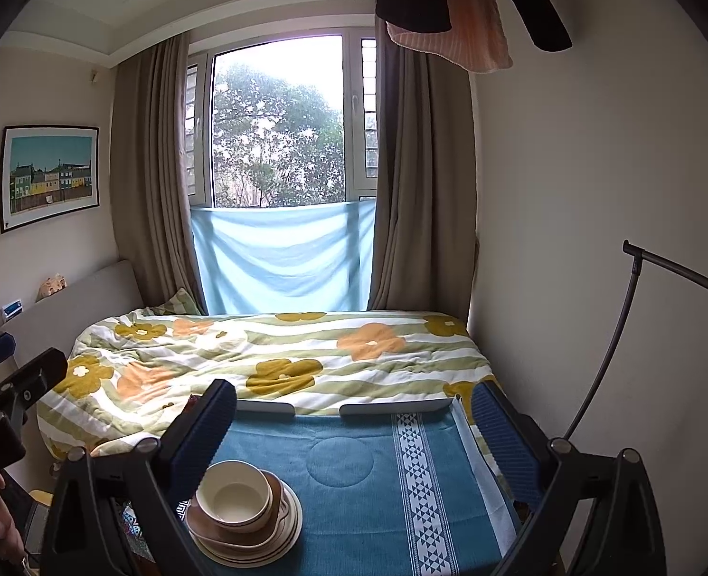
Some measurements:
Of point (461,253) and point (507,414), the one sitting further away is point (461,253).
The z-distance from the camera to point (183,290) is 157 cm.
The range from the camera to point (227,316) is 142 cm.
